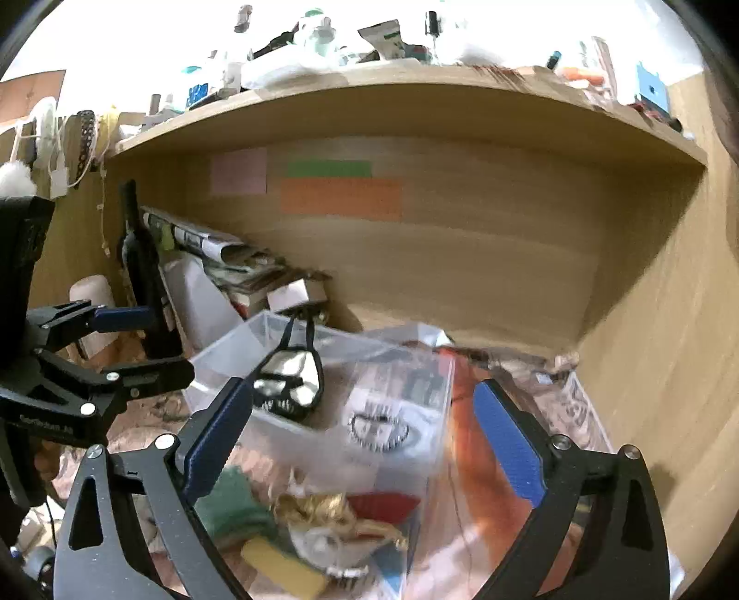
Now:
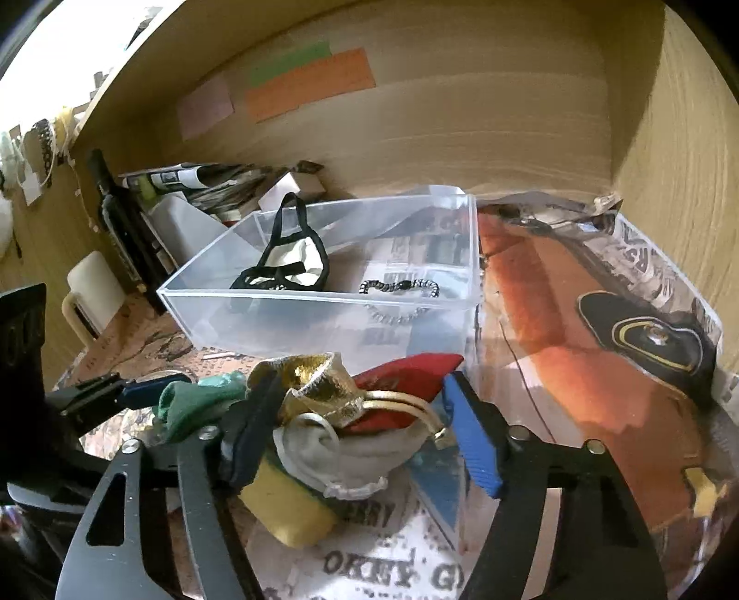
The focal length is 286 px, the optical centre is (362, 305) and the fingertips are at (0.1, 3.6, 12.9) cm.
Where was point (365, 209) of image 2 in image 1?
[361, 338]
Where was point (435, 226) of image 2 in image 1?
[414, 357]
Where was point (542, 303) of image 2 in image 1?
[485, 453]
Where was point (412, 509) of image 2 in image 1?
[370, 580]
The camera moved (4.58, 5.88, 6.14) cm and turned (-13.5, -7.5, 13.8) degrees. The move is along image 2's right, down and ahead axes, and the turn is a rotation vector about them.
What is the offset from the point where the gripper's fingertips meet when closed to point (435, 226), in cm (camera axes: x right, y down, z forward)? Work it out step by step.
In image 1: (414, 357)
Lens distortion: too large to triangulate
Depth ≈ 28.5 cm
Right of the camera ≈ 7.6 cm
Down from the camera ≈ -8.3 cm
From the fingertips = (right, down, depth) - fingertips = (7.6, -8.3, 28.5) - (0.1, 3.6, 12.9) = (7.5, -11.9, 15.6) cm
Between the fingers? no
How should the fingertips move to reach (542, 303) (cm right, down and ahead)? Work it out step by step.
In image 1: (485, 453)
Lens distortion: too large to triangulate
Depth ≈ 20.4 cm
Right of the camera ≈ 14.9 cm
Down from the camera ≈ -0.1 cm
From the fingertips = (right, down, depth) - fingertips = (14.9, -0.1, 20.4) - (0.1, 3.6, 12.9) = (14.8, -3.7, 7.5) cm
Between the fingers? no
